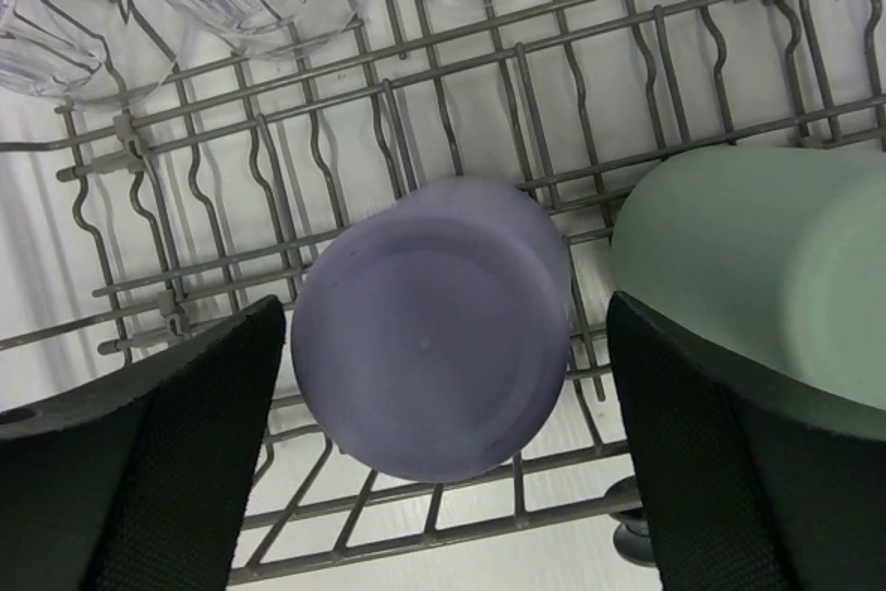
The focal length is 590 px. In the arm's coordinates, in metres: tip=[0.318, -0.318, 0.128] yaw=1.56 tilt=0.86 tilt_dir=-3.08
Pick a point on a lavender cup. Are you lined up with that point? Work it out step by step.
Lavender cup: at (431, 321)
Spot straight below the gripper: (440, 306)
Gap right in the picture ≈ 0.001 m
Gap up in the picture ≈ 0.000 m
Picture right, in the arm's axes = (cos(yaw), sin(yaw)) = (cos(1.56), sin(1.56)) = (0.011, 1.000)
Picture up, in the arm's axes = (-sin(yaw), cos(yaw)) = (-1.000, 0.011)
Move = gap right · picture right + gap up · picture up = 0.001 · (0.011, 1.000) + 0.000 · (-1.000, 0.011) = (0.000, 0.001) m
Goal = tip + move = (0.318, -0.318) + (0.000, 0.001) = (0.318, -0.317) m
Distance to move = √(0.000² + 0.001²) = 0.001 m
Lined up (within 0.02 m)? 0.001 < 0.02, so yes
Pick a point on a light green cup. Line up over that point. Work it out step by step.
Light green cup: at (775, 269)
Spot straight below the gripper: (440, 306)
Gap right in the picture ≈ 0.072 m
Gap up in the picture ≈ 0.011 m
Picture right, in the arm's axes = (cos(yaw), sin(yaw)) = (cos(1.56), sin(1.56)) = (0.011, 1.000)
Picture up, in the arm's axes = (-sin(yaw), cos(yaw)) = (-1.000, 0.011)
Move = gap right · picture right + gap up · picture up = 0.072 · (0.011, 1.000) + 0.011 · (-1.000, 0.011) = (-0.010, 0.072) m
Goal = tip + move = (0.318, -0.318) + (-0.010, 0.072) = (0.308, -0.246) m
Distance to move = √((-0.010)² + 0.072²) = 0.073 m
Lined up before the move (within 0.02 m)? 0.073 ≥ 0.02, so no
